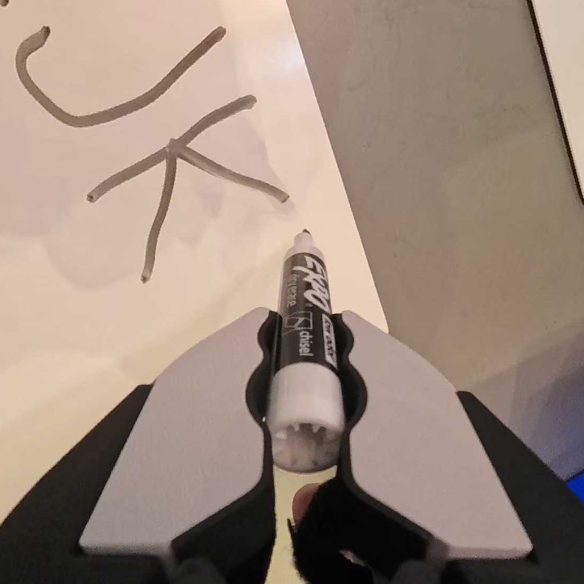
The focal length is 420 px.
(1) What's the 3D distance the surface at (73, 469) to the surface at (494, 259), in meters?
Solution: About 0.231 meters, straight-line.
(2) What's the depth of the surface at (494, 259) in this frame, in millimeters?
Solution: I'd say 239 millimeters.
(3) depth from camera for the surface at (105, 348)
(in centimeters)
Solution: Depth: 18.4 centimeters.
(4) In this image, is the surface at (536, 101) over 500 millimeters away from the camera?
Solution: No.
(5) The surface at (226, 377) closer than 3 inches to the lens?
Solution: No.
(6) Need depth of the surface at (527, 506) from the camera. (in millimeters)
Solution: About 64 millimeters.
